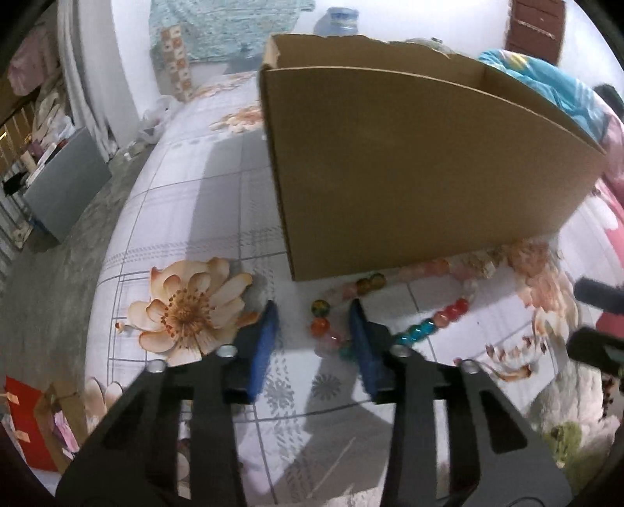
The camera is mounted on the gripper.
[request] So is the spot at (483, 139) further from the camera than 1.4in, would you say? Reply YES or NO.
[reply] YES.
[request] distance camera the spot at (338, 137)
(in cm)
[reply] 6.7cm.
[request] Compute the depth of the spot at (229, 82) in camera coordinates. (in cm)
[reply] 43.5cm.
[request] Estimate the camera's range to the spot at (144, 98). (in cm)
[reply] 116.3cm.
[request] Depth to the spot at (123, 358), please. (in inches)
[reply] 4.1in.
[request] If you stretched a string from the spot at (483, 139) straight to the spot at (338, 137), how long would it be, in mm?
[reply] 57mm.
